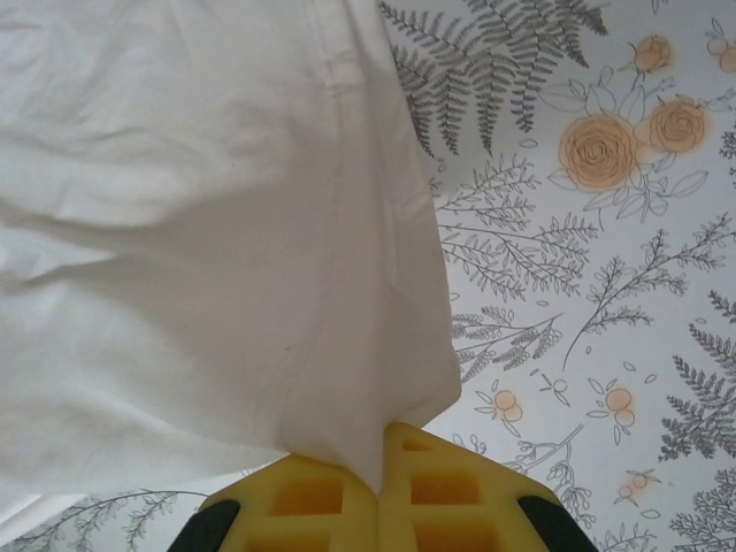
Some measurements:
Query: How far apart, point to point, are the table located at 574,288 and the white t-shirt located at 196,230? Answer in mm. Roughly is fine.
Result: 193
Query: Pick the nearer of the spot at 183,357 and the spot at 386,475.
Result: spot at 386,475
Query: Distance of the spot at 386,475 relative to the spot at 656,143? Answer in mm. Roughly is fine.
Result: 238
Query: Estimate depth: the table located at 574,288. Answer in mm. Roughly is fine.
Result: 233
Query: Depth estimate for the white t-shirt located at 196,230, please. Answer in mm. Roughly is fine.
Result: 216
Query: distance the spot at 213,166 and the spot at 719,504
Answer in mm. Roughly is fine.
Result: 307
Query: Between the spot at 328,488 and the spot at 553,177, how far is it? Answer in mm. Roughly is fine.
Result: 210
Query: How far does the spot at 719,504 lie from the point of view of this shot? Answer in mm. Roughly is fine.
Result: 227
